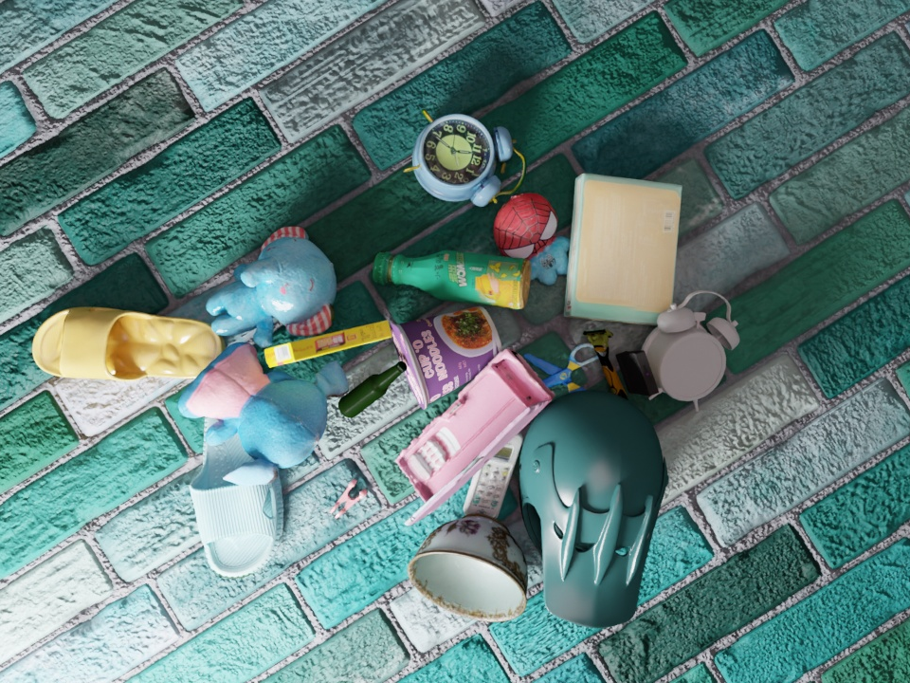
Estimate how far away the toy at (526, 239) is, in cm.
118.3
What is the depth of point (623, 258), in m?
1.157
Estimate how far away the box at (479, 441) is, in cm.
110.6
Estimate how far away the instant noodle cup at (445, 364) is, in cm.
115.2
